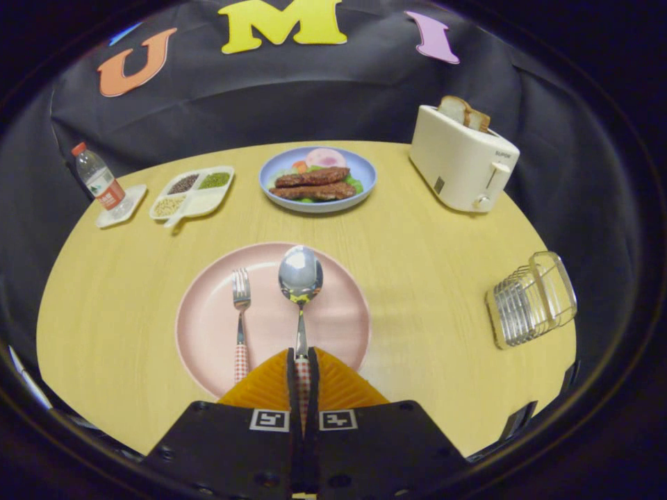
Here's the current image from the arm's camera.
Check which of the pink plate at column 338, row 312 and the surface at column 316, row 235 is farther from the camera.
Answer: That's the surface at column 316, row 235.
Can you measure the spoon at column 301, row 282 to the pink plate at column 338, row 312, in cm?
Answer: Best guess: 8.0 cm.
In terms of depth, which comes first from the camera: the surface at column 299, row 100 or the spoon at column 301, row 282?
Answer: Should be the spoon at column 301, row 282.
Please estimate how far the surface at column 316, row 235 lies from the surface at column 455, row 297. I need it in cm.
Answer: Just about 21.6 cm.
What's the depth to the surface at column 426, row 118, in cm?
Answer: Maybe 32.6 cm.
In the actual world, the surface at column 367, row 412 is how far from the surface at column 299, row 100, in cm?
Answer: About 69.0 cm, straight-line.
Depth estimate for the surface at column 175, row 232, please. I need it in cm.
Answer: That's 29.9 cm.
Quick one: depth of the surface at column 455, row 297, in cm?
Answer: About 25.9 cm.
